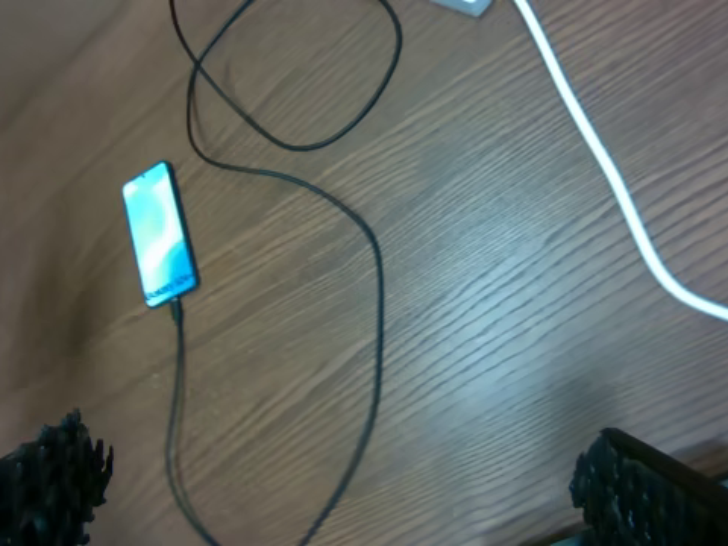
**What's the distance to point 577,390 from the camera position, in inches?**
It's roughly 15.0 inches from the lens.

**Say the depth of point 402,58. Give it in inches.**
I'd say 18.3 inches.

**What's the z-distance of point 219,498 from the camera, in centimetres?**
Point 219,498 sits about 49.3 centimetres away.

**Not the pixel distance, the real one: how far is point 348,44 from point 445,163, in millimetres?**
Straight line: 165 millimetres.

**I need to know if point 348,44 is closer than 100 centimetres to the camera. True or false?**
true

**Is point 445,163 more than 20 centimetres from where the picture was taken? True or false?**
true

